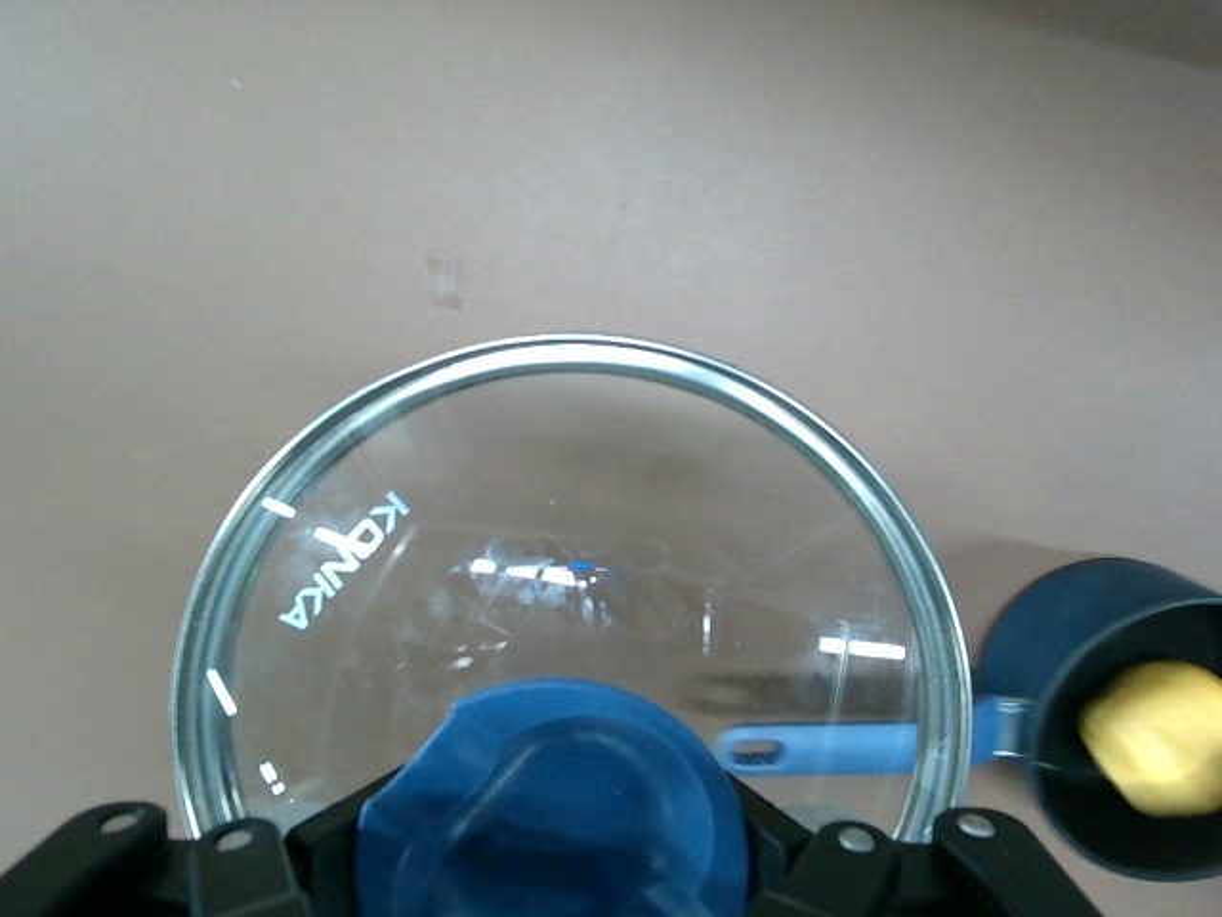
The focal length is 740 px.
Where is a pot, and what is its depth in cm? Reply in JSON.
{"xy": [1070, 633], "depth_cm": 40.5}
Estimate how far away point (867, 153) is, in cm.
41.8
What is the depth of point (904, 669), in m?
0.381
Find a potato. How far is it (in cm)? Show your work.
Pixel: (1150, 734)
Edges: (1149, 663), (1149, 814)
Span in the image = 814 - 663 = 151 px
True span ~ 8.5 cm
Depth = focal length * true span / span in the image = 740 * 8.5 / 151 = 41.7 cm
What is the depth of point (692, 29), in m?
0.408
